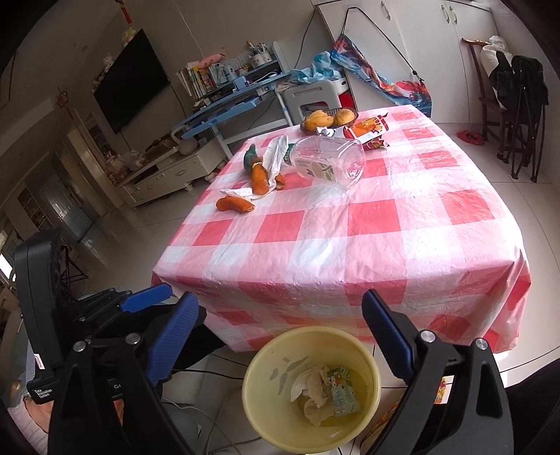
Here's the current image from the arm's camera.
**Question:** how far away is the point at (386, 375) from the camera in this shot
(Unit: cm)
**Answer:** 40.0 centimeters

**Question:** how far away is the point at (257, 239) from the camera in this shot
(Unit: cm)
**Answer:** 25.9 centimeters

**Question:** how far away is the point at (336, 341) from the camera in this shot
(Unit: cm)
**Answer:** 32.2 centimeters

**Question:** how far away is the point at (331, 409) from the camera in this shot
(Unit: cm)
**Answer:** 35.7 centimeters

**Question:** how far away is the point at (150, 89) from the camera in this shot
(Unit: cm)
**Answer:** 137.8 centimeters

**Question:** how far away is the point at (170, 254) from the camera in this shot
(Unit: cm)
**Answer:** 30.9 centimeters

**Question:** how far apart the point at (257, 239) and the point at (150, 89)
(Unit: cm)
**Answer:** 210.8 centimeters

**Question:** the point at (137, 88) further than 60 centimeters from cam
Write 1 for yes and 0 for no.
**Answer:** 1

